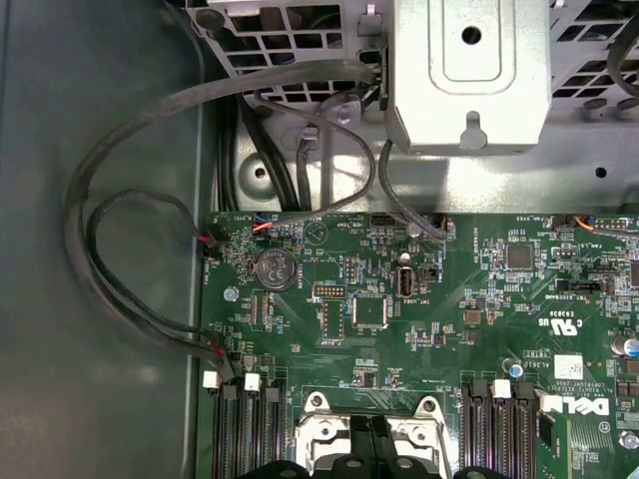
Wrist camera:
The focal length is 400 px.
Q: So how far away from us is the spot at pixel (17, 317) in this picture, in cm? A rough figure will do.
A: 10 centimetres
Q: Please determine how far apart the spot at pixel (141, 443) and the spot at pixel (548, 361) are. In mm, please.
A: 188 millimetres
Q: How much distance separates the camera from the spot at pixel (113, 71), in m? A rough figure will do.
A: 0.14 metres
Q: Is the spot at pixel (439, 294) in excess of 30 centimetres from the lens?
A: no
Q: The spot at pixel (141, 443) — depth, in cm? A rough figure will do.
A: 16 centimetres
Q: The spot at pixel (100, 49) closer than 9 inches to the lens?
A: yes
